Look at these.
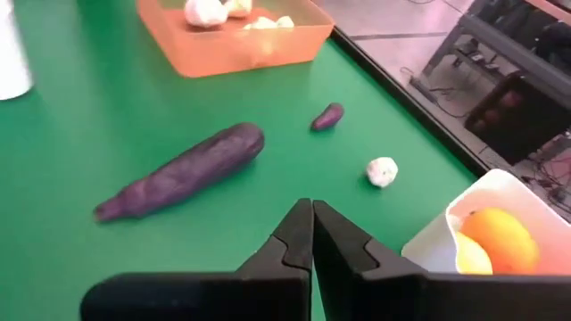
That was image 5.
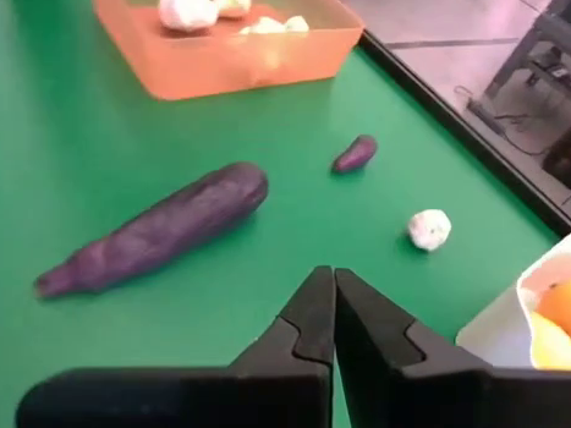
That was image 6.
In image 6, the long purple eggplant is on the left.
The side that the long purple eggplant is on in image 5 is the left.
